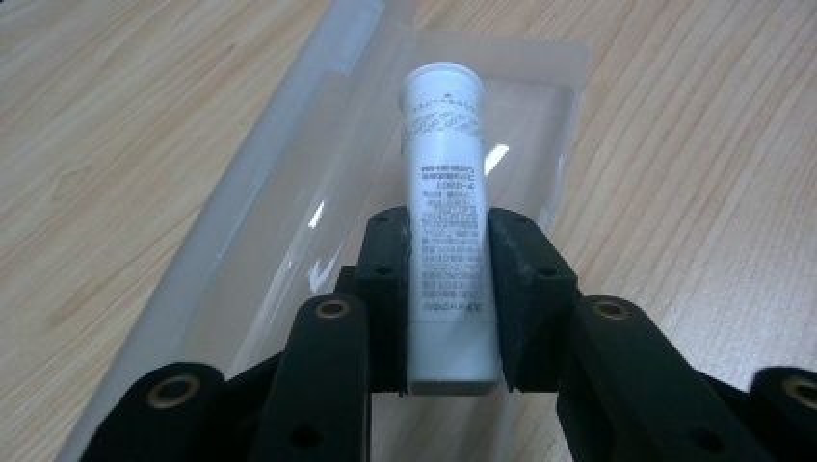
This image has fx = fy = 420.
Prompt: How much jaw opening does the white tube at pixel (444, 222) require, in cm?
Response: 1.7 centimetres

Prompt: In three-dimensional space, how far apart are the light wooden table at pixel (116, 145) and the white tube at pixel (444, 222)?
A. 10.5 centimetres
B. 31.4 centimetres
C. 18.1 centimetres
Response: C

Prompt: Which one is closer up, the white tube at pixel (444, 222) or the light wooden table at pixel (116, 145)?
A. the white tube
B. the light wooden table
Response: A

